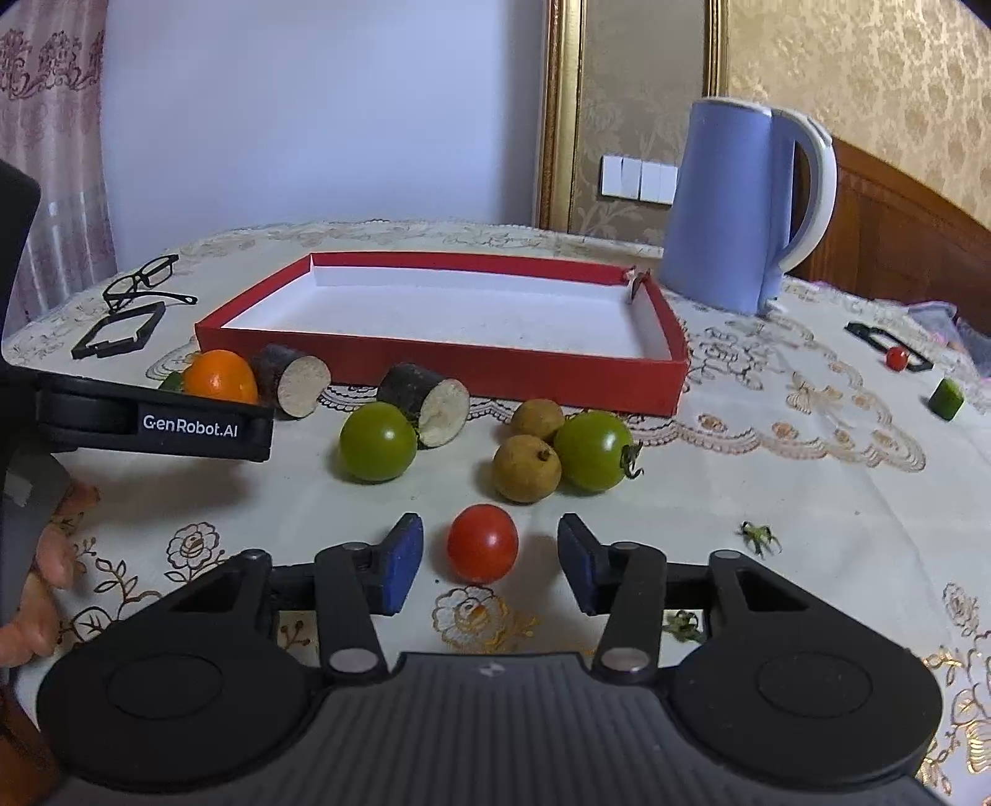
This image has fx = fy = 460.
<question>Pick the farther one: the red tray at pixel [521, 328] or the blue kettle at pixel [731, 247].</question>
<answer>The blue kettle.</answer>
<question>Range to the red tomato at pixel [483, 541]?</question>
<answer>15.1 cm.</answer>
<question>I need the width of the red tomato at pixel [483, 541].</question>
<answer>2.4 cm.</answer>
